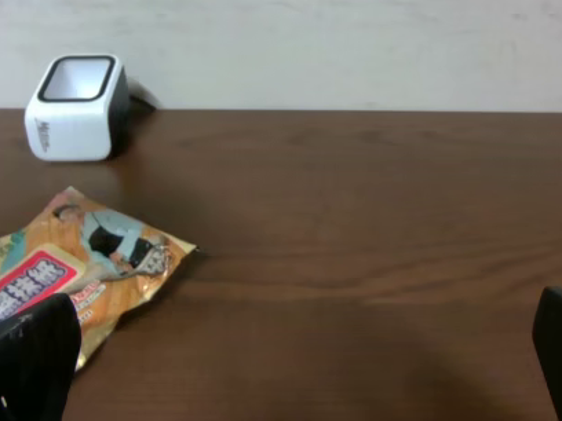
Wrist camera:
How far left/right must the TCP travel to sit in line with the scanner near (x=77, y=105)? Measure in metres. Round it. left: 0.23
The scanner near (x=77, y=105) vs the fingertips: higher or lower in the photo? higher
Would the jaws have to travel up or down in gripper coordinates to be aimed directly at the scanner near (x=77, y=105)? down
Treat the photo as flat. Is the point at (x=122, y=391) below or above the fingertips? below
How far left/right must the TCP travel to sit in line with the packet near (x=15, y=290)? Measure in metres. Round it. left: 0.18
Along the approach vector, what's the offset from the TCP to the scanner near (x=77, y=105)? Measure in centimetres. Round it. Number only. 37
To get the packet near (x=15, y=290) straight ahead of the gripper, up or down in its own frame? down
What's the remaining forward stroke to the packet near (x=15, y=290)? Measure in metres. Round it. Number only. 0.15
